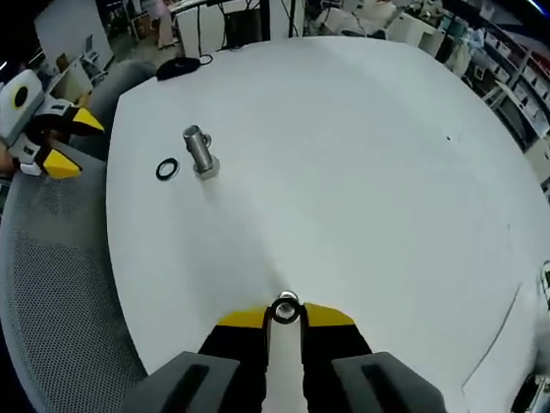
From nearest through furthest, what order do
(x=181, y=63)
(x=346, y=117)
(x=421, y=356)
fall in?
(x=421, y=356) → (x=346, y=117) → (x=181, y=63)

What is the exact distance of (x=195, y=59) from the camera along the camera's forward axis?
0.38 meters

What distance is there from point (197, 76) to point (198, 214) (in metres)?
0.34

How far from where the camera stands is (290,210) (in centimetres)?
22.3

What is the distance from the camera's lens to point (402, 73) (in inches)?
15.66

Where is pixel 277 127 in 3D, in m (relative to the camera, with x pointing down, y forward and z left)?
(-0.112, 0.279, -0.003)

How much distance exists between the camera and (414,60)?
47.6 cm

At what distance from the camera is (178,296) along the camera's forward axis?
0.18 meters

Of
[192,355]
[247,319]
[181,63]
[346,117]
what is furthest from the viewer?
[181,63]

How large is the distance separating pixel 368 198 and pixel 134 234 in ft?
0.95

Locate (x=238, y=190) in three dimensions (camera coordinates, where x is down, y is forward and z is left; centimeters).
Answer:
(-1.9, 23.5, 4.2)

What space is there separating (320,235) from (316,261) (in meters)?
0.03

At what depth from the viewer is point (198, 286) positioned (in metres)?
0.19

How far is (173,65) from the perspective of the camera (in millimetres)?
360

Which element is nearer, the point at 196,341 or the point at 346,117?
the point at 196,341

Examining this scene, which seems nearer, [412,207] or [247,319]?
[247,319]

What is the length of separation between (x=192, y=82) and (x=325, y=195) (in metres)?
0.36

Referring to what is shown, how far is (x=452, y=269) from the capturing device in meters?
0.18

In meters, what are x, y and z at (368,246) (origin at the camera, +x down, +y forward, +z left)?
(0.042, 0.204, -0.101)

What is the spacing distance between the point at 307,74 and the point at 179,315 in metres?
0.45

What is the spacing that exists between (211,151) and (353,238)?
0.20 meters

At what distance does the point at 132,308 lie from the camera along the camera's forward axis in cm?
17.3

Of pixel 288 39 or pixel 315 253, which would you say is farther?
pixel 288 39
